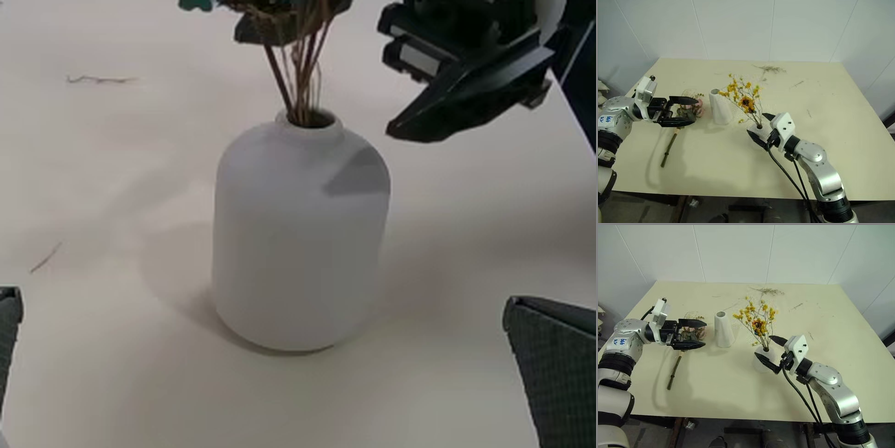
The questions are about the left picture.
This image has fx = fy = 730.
**What's the as-the-crow-flies distance from the spot at (246, 261) to the round vase seen at (299, 233)?**
2.5 centimeters

**What's the as-the-crow-flies distance from the spot at (583, 14) to the spot at (444, 0)?
(a) 1.6 centimeters
(b) 13.1 centimeters
(c) 6.5 centimeters
(d) 3.2 centimeters**
c

**What's the as-the-crow-flies distance from the spot at (219, 406) to the spot at (306, 63)?
(a) 26.3 centimeters
(b) 13.5 centimeters**
b

**What's the as-the-crow-flies distance from the spot at (252, 187) to the spot at (287, 197)?**
1.4 centimeters

**Quick one: depth of the spot at (219, 406)?
(a) 7.6 centimeters
(b) 28.3 centimeters
(c) 3.9 centimeters
(d) 14.6 centimeters**
b

